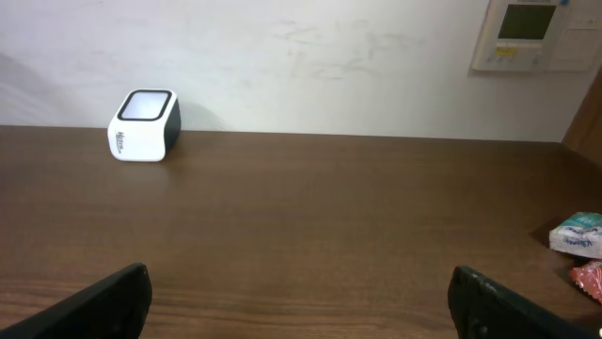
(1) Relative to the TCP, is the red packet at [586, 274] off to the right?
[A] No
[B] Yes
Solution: [B] Yes
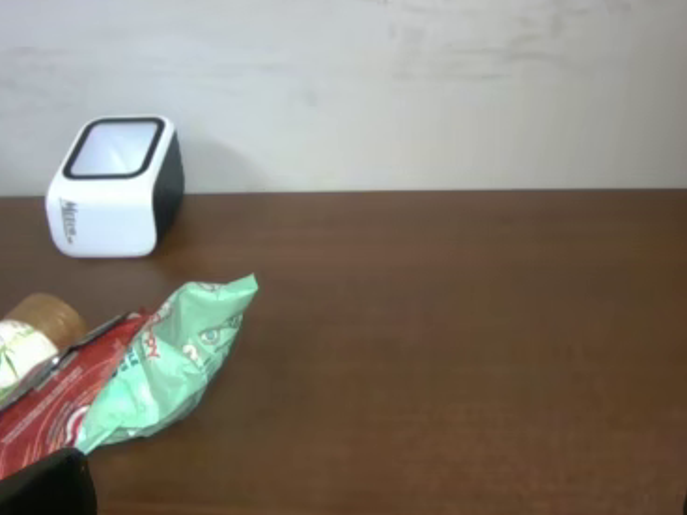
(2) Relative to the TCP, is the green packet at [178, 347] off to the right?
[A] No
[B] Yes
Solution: [A] No
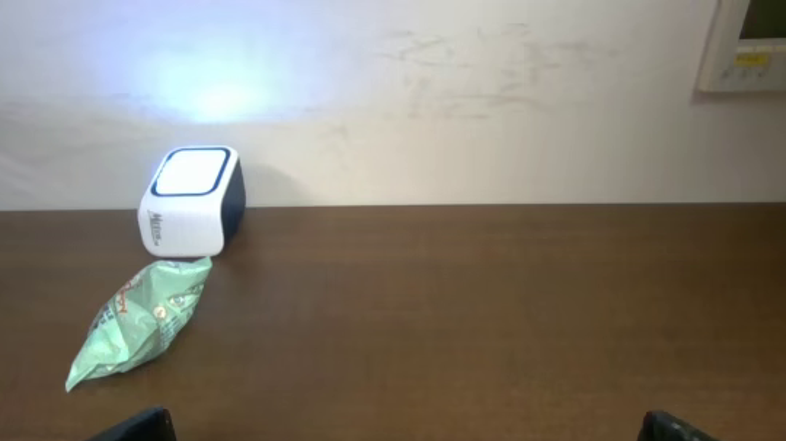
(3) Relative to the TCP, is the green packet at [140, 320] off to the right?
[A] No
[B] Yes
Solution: [A] No
